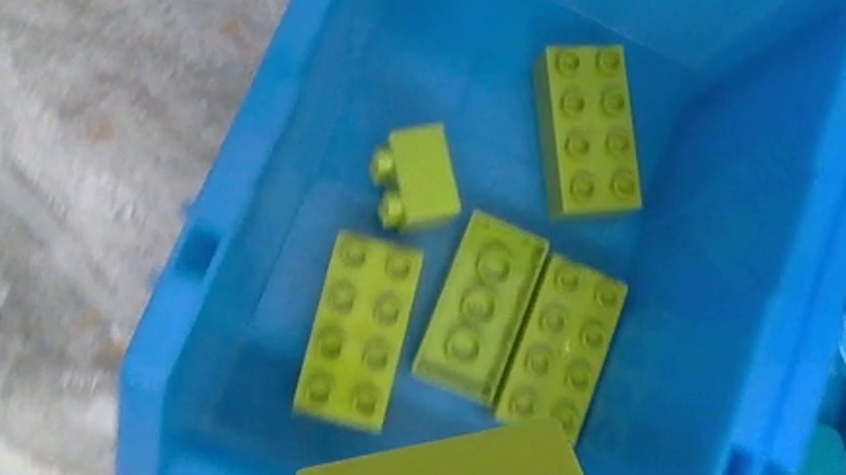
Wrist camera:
If you listed the objects in the order a Hebrew reader scans a line, which comes last, the yellow-green lego seen at <374, 275> or the yellow-green brick seen at <578, 304>?
Answer:
the yellow-green lego
If the yellow-green lego seen at <374, 275> stays put and the yellow-green brick seen at <578, 304> is nudged sideways toward it, is the yellow-green brick seen at <578, 304> nudged left or right?
Answer:
left
